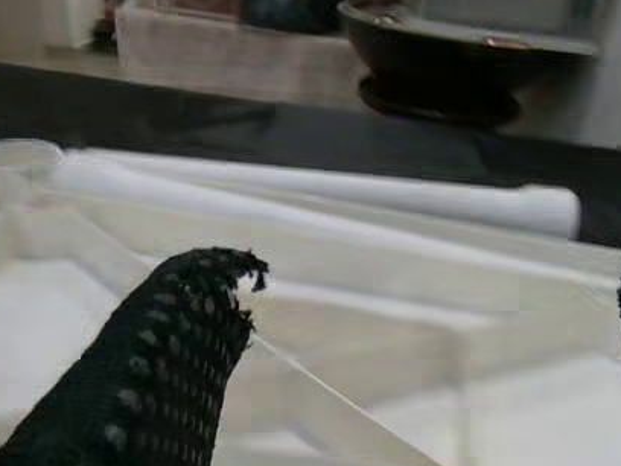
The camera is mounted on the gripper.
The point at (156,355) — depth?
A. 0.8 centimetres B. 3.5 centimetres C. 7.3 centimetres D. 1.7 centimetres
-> C. 7.3 centimetres
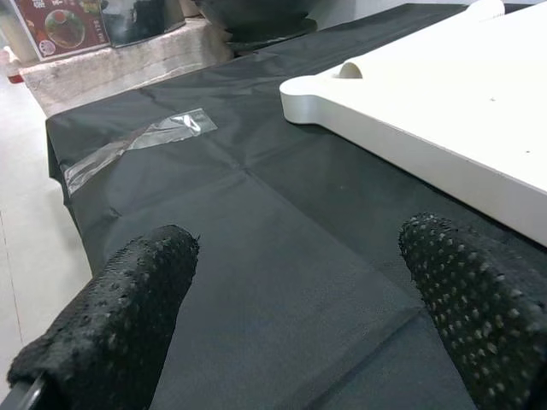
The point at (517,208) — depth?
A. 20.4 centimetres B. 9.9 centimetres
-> A. 20.4 centimetres
